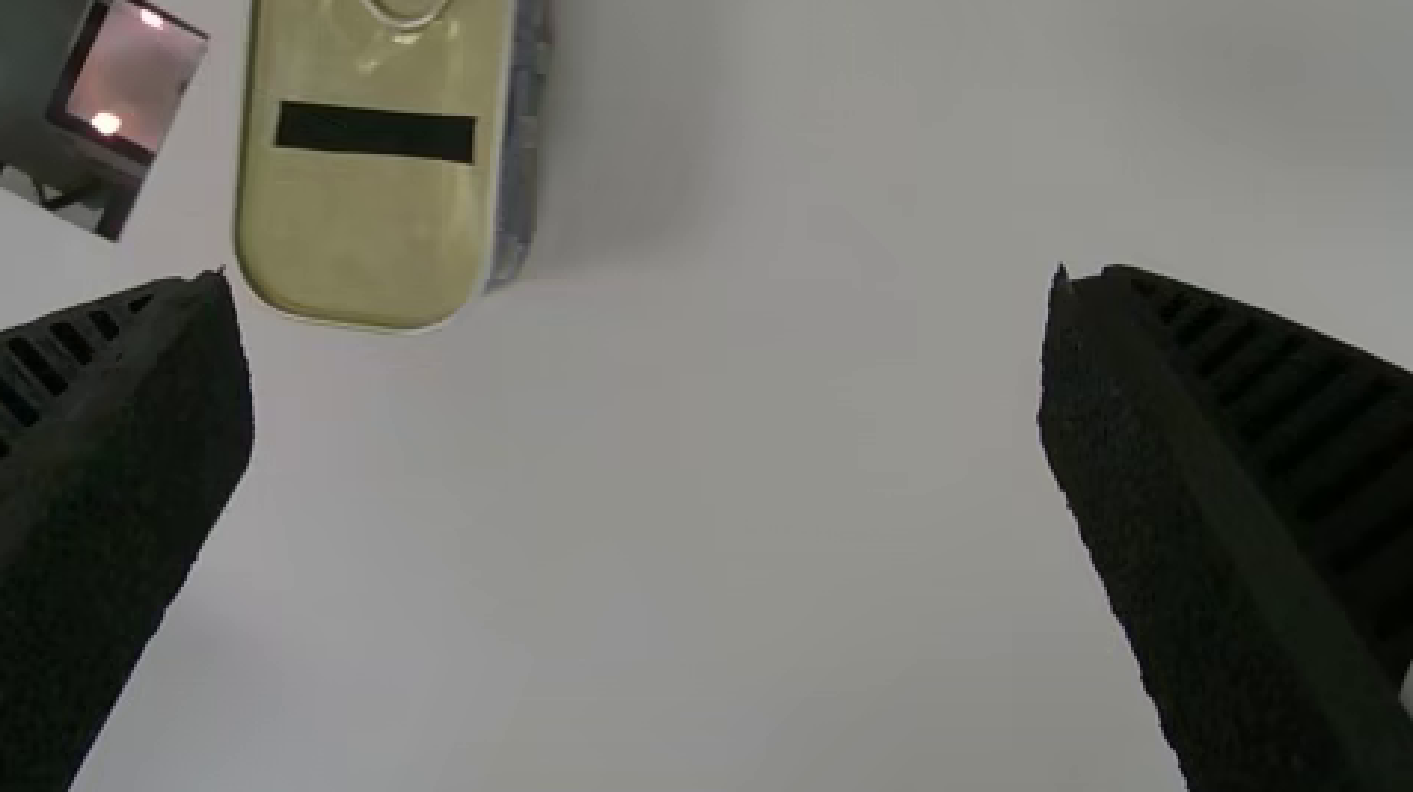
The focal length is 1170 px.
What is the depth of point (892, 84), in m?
0.285
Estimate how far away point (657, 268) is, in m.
0.290
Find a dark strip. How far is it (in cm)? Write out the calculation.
Location: (307, 126)
Edge pixels: (280, 124), (473, 141)
Apparent span = √((473 - 280)² + (141 - 124)²) = 194 px
Real span ≈ 4.1 cm
Distance from the camera = focal length × real span / apparent span = 1170 × 4.1 / 194 = 24.7 cm
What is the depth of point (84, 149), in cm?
29.6
